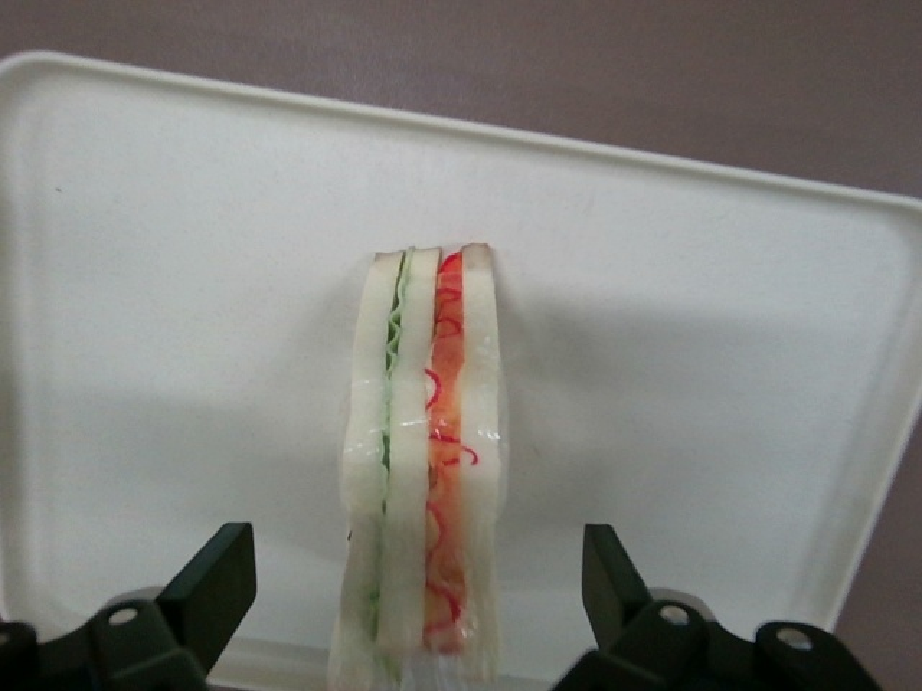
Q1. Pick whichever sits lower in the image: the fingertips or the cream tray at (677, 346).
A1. In the image, the fingertips appear lower than the cream tray at (677, 346).

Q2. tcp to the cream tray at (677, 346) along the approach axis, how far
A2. The cream tray at (677, 346): 7.5 cm.

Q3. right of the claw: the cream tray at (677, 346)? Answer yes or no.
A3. Yes.

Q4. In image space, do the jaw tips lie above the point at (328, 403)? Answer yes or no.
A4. No.

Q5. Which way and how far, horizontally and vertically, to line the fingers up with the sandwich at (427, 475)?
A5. Shift it 0.1 cm to the right and 1.4 cm up.

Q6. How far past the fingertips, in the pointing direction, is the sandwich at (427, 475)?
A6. About 0.8 cm, forward only.

